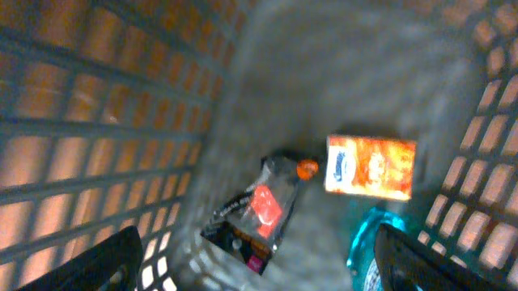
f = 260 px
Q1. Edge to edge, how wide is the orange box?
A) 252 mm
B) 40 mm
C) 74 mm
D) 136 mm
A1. C

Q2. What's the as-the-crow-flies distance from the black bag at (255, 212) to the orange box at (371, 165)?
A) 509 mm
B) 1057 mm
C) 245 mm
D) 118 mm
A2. D

